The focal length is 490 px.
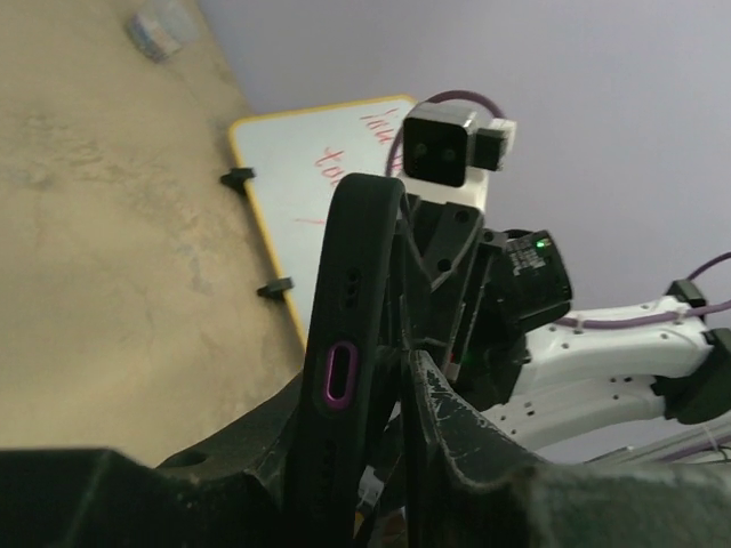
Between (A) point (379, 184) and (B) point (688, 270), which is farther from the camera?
(B) point (688, 270)

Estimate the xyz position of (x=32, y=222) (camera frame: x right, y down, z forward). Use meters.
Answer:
(-0.224, -0.035, 0.346)

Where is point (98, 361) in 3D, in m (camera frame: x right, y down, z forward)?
(-0.180, 0.059, 0.343)

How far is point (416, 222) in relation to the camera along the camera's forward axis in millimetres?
281

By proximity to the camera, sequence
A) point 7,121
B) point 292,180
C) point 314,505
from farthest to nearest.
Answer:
1. point 292,180
2. point 7,121
3. point 314,505

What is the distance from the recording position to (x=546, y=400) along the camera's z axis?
1.598 ft

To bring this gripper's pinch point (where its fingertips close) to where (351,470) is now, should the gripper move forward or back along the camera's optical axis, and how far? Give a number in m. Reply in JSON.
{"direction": "back", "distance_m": 0.065}

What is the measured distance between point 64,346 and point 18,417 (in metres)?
0.055

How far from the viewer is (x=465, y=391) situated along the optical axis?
0.374m

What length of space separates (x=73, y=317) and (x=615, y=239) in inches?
27.83

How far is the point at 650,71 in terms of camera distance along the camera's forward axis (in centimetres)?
68.4

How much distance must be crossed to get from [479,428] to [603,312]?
0.394 meters

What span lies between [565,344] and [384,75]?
0.556m

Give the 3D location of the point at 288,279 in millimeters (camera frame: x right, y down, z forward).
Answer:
(-88, 6, 578)

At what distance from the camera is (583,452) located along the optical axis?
76.8cm

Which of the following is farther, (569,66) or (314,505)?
(569,66)

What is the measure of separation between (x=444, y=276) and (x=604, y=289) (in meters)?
0.606

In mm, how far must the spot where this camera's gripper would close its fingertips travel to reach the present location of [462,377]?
236

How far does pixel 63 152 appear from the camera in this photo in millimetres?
401

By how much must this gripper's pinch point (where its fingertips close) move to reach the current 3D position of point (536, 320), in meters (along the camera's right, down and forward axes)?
(0.123, 0.008, 0.205)

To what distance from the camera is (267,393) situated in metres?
0.499

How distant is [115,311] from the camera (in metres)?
0.376

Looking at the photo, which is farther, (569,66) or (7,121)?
(569,66)

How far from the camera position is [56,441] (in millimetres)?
292

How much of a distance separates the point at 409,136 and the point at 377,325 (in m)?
0.226

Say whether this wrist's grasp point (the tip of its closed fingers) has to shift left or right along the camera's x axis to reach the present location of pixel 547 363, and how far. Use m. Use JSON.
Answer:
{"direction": "right", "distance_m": 0.148}

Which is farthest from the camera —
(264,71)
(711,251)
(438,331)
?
(264,71)
